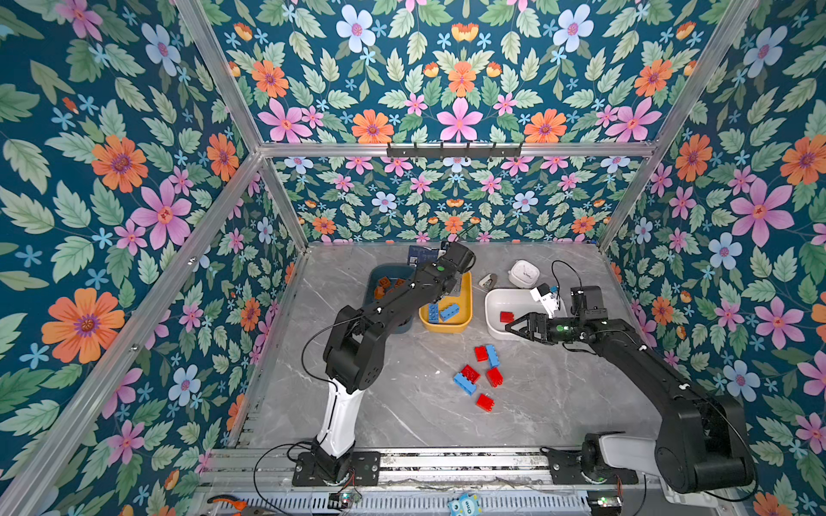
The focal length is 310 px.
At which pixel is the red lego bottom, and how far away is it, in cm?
(483, 401), 85.3 cm
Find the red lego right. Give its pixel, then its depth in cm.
(492, 375), 88.1 cm
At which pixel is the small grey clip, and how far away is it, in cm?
(488, 281), 108.7 cm
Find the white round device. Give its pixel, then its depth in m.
(523, 274), 1.088 m
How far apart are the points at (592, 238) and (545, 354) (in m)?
0.567
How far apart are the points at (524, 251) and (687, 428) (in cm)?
84.5
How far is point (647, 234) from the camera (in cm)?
101.6
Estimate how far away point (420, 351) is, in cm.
94.5
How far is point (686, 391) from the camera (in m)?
0.456
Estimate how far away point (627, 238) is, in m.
1.126
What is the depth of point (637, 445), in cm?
54.3
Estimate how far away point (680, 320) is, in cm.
89.0
